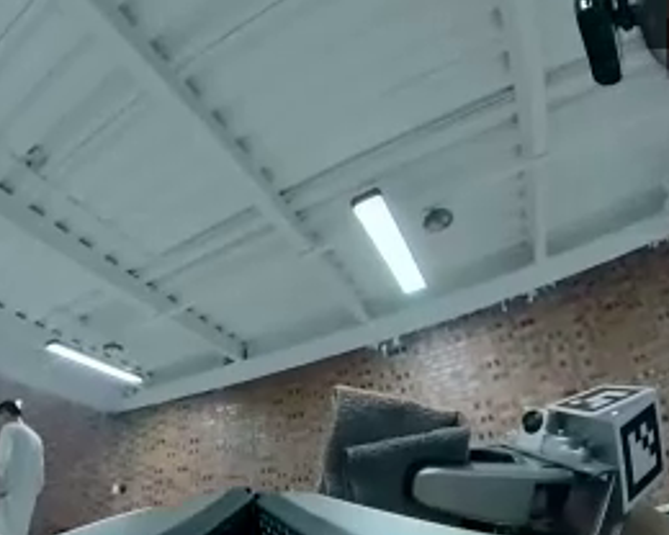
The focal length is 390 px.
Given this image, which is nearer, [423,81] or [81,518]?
[423,81]

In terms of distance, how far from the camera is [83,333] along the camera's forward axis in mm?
3704

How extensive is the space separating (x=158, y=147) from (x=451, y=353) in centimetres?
314.9

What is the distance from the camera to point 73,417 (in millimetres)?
4588

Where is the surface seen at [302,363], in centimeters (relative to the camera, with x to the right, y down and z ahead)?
(-33.7, 105.5, 414.0)

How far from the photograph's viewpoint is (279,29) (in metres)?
1.807

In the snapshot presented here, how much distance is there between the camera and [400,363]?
3.864 m

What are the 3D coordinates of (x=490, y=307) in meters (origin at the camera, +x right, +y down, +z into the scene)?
(1.580, 0.385, 3.883)

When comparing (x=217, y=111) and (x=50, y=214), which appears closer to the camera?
(x=217, y=111)

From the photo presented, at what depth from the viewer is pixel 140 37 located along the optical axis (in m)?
1.619

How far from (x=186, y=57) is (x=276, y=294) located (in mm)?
2296

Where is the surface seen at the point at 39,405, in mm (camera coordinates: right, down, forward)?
(-4372, 2050, 4555)

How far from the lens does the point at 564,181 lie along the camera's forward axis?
122.55 inches

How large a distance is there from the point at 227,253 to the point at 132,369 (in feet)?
8.009

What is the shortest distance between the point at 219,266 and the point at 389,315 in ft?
6.186

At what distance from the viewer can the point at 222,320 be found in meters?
3.933

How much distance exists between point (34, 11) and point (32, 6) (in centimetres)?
3.0

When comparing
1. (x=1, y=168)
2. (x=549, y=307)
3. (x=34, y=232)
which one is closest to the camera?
(x=1, y=168)

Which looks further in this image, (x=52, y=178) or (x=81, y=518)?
(x=81, y=518)

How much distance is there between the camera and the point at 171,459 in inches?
156.62

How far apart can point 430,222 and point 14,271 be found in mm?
3512

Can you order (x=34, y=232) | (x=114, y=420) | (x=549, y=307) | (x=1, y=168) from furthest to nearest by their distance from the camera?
(x=114, y=420), (x=549, y=307), (x=34, y=232), (x=1, y=168)

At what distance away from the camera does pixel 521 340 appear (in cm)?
362.0
